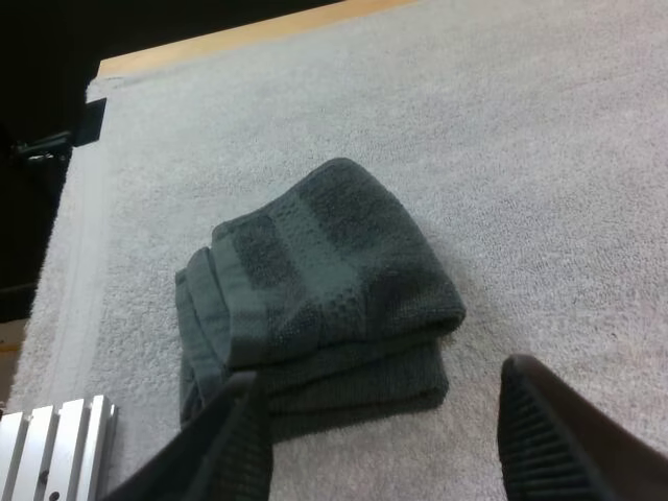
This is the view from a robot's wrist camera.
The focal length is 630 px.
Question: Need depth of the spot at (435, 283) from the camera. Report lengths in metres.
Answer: Roughly 0.334 m.

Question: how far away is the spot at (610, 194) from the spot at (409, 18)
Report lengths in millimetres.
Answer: Just about 285 mm.

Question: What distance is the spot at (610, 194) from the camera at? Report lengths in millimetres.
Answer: It's roughly 428 mm from the lens.

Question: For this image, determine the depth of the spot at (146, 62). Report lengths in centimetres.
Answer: I'd estimate 65.0 cm.

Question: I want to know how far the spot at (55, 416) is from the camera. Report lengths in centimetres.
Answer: Depth: 38.3 cm.

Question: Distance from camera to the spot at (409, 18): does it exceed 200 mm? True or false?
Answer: True.

